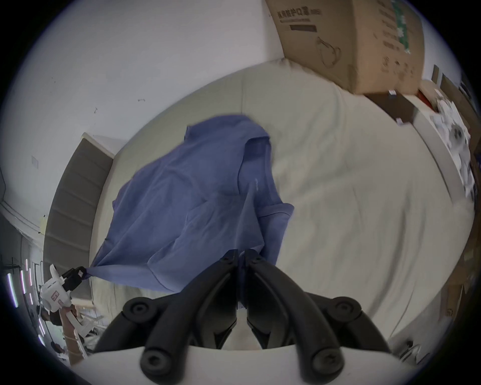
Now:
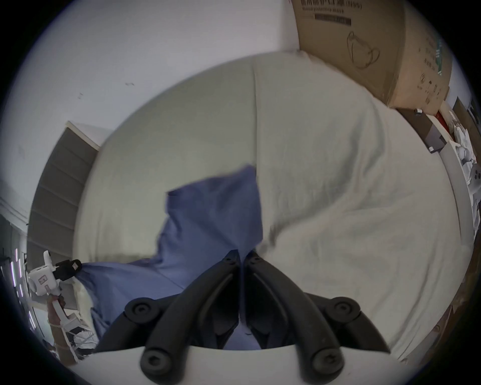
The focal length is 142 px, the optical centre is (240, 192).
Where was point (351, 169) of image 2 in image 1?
[304, 141]
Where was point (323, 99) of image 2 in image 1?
[290, 96]
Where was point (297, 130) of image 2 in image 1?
[265, 122]
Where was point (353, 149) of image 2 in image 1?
[307, 128]
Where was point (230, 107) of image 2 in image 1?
[220, 113]
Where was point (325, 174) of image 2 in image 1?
[281, 147]
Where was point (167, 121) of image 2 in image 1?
[175, 128]
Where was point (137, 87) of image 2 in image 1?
[146, 101]
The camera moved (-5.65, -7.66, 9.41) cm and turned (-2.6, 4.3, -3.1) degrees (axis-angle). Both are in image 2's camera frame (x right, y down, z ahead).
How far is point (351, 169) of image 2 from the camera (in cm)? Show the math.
Match in image 1: (304, 141)
Lens distortion: too large to triangulate
Depth ~ 17.8 cm
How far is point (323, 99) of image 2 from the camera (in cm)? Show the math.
Match in image 1: (290, 96)
Lens distortion: too large to triangulate
Depth ~ 25.1 cm
